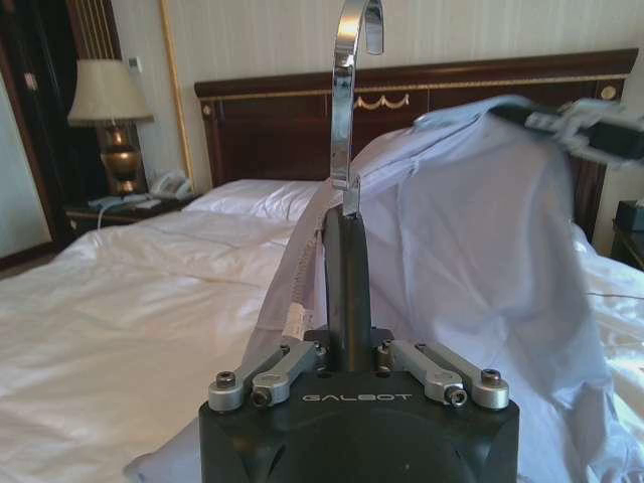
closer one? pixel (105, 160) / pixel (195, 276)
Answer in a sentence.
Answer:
Pixel (195, 276) is the nearer one.
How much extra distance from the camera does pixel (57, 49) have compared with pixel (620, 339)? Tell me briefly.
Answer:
Close to 219 cm.
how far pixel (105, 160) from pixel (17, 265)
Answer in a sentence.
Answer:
I get 149 cm.
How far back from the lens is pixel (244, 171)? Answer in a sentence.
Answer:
The depth is 222 cm.
